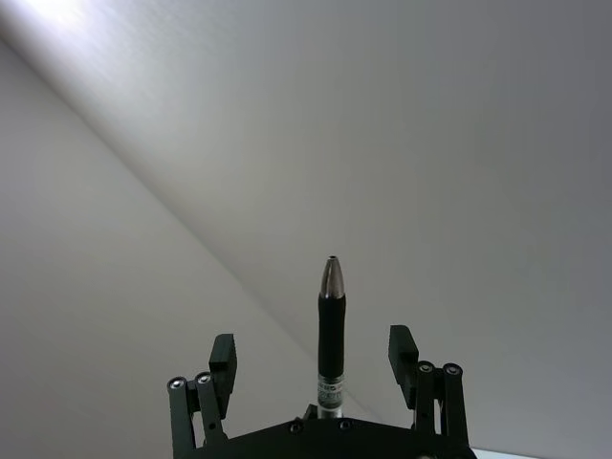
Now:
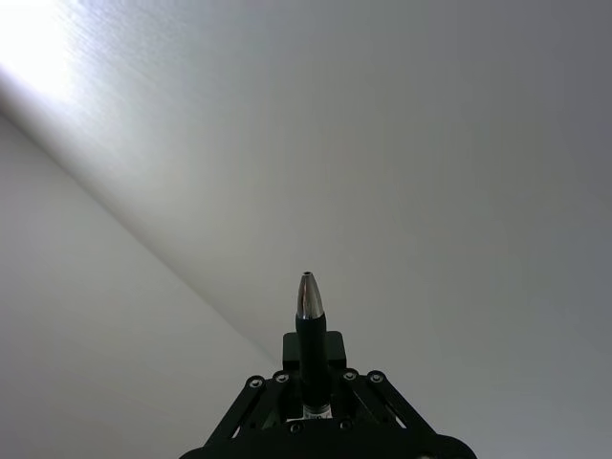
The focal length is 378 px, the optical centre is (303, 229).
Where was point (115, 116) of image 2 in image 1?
[126, 50]
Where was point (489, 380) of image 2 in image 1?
[483, 342]
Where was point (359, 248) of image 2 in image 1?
[370, 204]
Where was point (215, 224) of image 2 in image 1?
[224, 171]
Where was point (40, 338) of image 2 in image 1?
[44, 273]
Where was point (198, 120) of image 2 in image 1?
[215, 58]
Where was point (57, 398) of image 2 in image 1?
[60, 331]
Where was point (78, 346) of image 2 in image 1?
[81, 284]
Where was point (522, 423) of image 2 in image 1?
[509, 385]
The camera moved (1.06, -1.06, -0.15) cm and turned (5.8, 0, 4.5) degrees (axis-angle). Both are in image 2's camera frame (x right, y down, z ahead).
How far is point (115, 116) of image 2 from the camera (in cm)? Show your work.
In image 1: (126, 50)
Lens distortion: small
Without the rotation = (126, 50) rotated by (-5.8, 0, -4.5) degrees = (121, 108)
Shift in y = 108 - 116 = -8 px, too small to triangulate
Depth by eye ≈ 55.0 cm
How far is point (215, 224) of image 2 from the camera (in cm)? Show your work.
In image 1: (224, 171)
Lens distortion: small
Without the rotation = (224, 171) rotated by (-5.8, 0, -4.5) degrees = (222, 216)
Shift in y = 216 - 224 = -8 px, too small to triangulate
Depth by eye ≈ 56.3 cm
